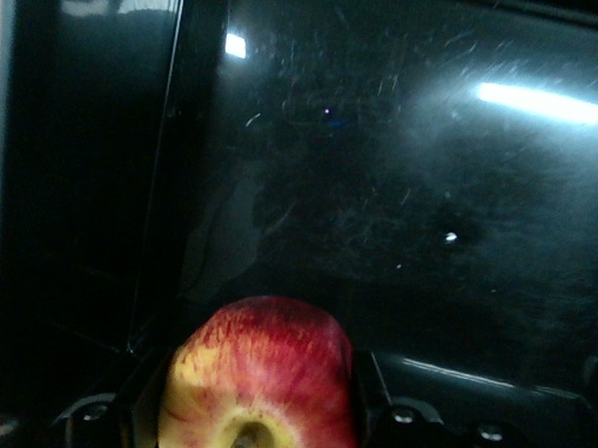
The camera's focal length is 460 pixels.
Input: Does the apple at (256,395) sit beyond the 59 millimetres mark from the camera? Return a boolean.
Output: True
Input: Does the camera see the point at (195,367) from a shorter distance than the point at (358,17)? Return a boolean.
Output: True
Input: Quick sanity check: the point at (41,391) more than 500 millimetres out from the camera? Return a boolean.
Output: False
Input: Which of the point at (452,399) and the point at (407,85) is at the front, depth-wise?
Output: The point at (407,85)
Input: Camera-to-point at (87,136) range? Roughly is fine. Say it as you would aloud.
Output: One hundred sixty-six millimetres
